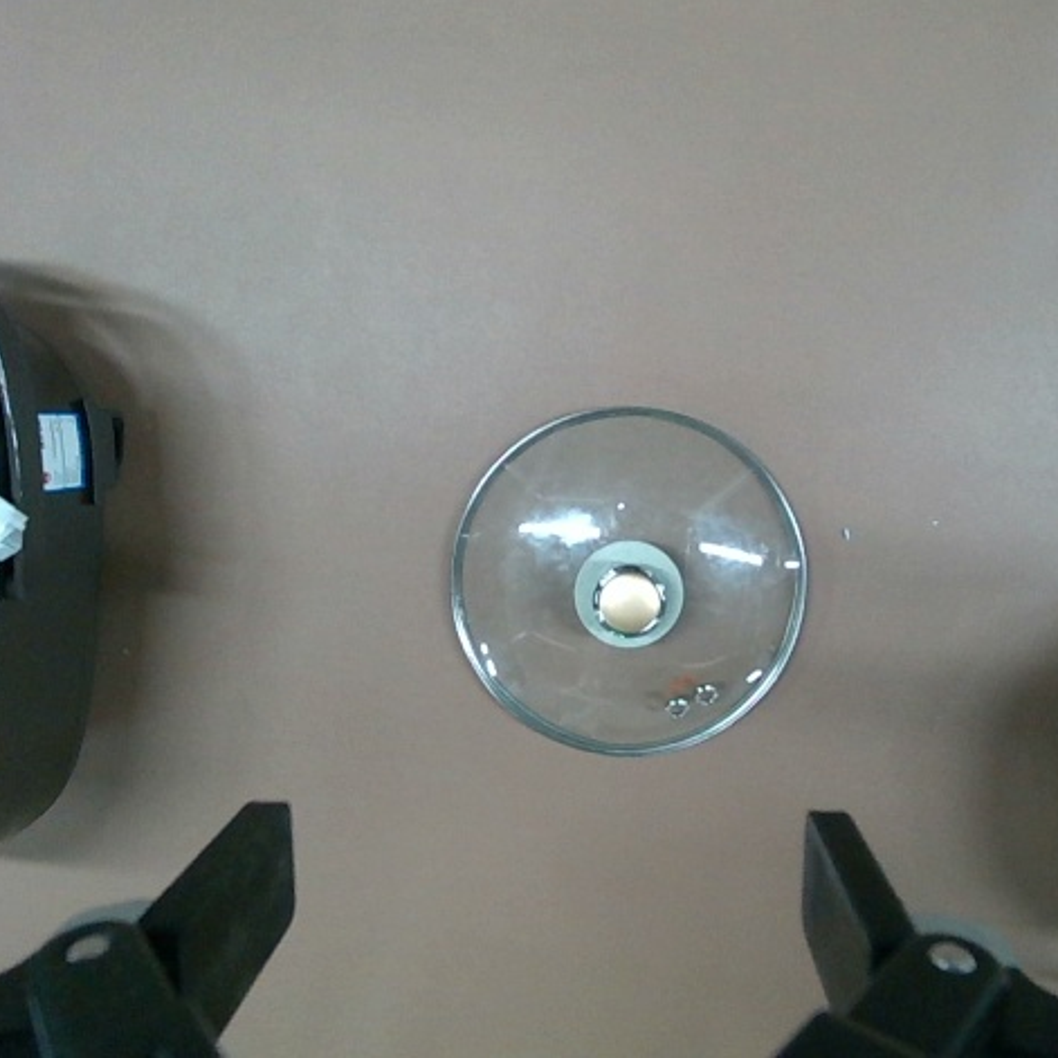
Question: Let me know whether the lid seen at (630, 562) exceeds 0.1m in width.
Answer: Yes

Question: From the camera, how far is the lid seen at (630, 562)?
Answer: 0.548m

